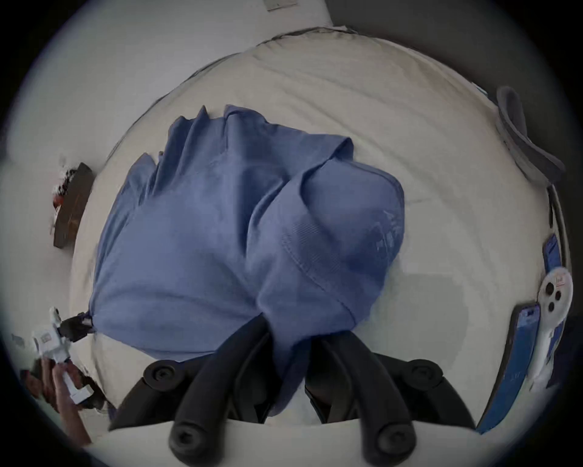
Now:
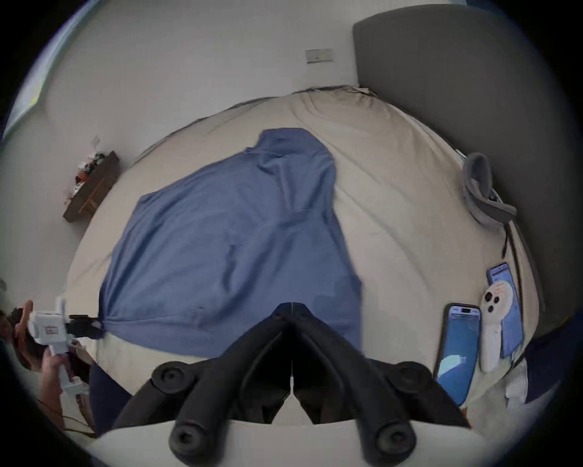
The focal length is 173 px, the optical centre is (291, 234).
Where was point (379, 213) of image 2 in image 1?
[416, 158]
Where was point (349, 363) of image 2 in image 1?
on the gripper
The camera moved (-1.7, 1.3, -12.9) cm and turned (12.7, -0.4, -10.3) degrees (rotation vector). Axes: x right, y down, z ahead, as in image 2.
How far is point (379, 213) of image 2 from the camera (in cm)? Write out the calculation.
In image 1: (416, 158)
Lens distortion: too large to triangulate
Depth ≈ 26.7 cm
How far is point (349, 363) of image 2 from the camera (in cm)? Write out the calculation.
In image 1: it moves with the camera, so can't triangulate
Depth ≈ 5.2 cm
